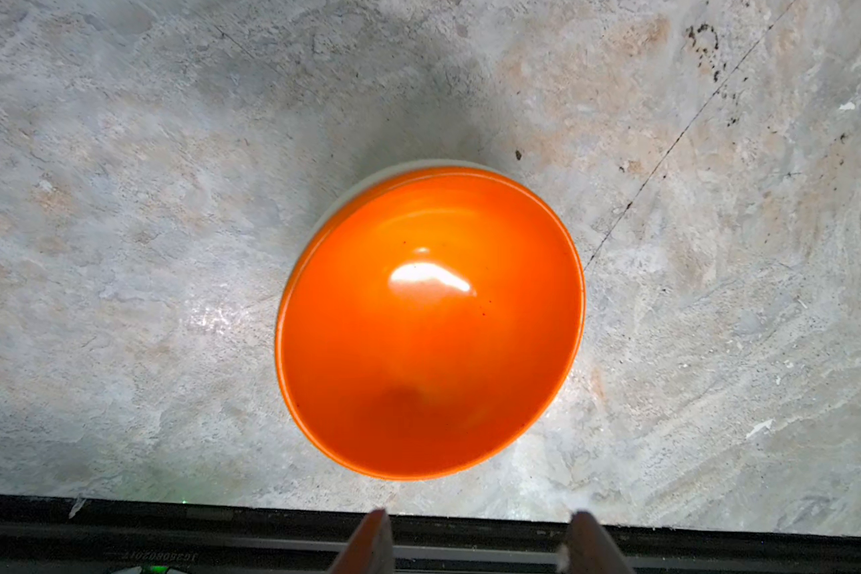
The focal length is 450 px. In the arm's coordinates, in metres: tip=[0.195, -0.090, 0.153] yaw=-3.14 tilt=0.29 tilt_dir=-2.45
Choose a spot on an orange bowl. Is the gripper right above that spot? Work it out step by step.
Orange bowl: at (432, 310)
Going straight down, the gripper lands at: (419, 340)
Offset right in the picture ≈ 0.006 m
Offset up in the picture ≈ 0.011 m
Picture right, in the arm's axes = (cos(yaw), sin(yaw)) = (cos(-3.14), sin(-3.14)) = (-1.000, -0.002)
Picture up, in the arm's axes = (-sin(yaw), cos(yaw)) = (0.002, -1.000)
Move = offset right × picture right + offset up × picture up = 0.006 × (-1.000, -0.002) + 0.011 × (0.002, -1.000) = (-0.006, -0.011) m
Target = tip + move = (0.195, -0.090) + (-0.006, -0.011) = (0.189, -0.101) m
Length of the move = √((-0.006)² + (-0.011)²) = 0.013 m
Lined up (within 0.02 m)? 0.013 < 0.02, so yes
